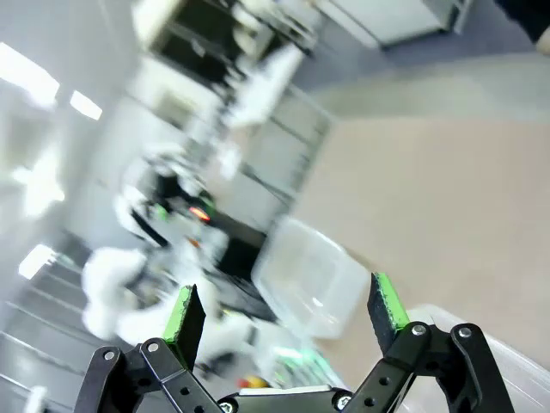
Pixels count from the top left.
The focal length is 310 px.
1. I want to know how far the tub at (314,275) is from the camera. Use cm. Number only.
81.3
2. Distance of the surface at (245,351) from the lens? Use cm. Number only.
85.9
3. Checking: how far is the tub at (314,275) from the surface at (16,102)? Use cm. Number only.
274.4
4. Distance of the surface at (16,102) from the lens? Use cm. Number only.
185.6
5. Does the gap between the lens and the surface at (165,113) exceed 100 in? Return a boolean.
True
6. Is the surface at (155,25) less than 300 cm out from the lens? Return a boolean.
False
